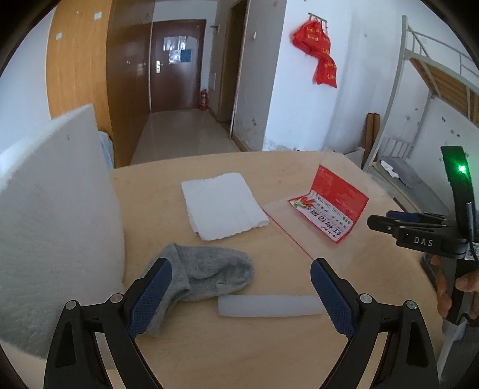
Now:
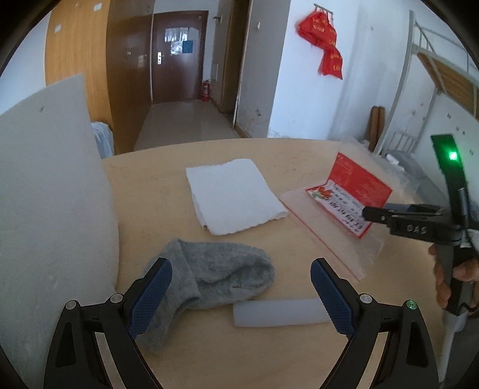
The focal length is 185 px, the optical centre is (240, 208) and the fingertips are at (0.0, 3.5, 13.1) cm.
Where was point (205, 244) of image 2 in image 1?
[197, 248]
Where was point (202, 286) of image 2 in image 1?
[193, 282]
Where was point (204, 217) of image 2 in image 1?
[196, 225]
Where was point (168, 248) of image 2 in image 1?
[165, 251]
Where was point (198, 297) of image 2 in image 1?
[189, 290]
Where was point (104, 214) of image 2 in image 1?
[111, 221]
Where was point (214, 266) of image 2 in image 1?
[203, 265]
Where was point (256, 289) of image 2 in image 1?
[238, 285]
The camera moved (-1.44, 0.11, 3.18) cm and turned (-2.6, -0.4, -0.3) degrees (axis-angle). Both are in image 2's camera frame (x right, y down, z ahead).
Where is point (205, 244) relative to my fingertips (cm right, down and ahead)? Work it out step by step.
In image 1: (197, 248)
Lens distortion: small
Corrected for the turn = (197, 248) rotated by (2.6, 0.4, 0.3) degrees = (199, 239)
Disparity in x = 199 - 205 = -6 px, too small to triangulate
Depth ≈ 16.3 cm
Right of the camera = (x - centre x) · depth / focal length = (205 - 240) · 16.3 / 185 = -3.1 cm
Down from the camera = (y - centre y) · depth / focal length = (244 - 208) · 16.3 / 185 = 3.2 cm
From the fingertips = (right, down, depth) - fingertips = (-3.1, 3.2, 16.3) - (0.0, 3.5, 13.1) = (-3.1, -0.3, 3.2) cm
Between the fingers? no
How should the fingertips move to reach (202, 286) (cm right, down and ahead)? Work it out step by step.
In image 1: (193, 282)
Lens distortion: small
Corrected for the turn = (193, 282) rotated by (2.6, 0.4, 0.3) degrees = (195, 272)
Disparity in y = 272 - 286 = -14 px
Pixels from centre = 272 - 208 = 64 px
Depth = (focal length · move down - pixels from centre · move ahead) / disparity = (185 · 0.11 - 64 · 3.18) / (-14) = (20.35 - 203.52) / (-14) = -183.17 / (-14) = 13.1 cm
Right of the camera ≈ -2.9 cm
Down from the camera ≈ 6.0 cm
From the fingertips = (right, down, depth) - fingertips = (-2.9, 6.0, 13.1) - (0.0, 3.5, 13.1) = (-2.9, 2.5, 0.0) cm
Between the fingers? no
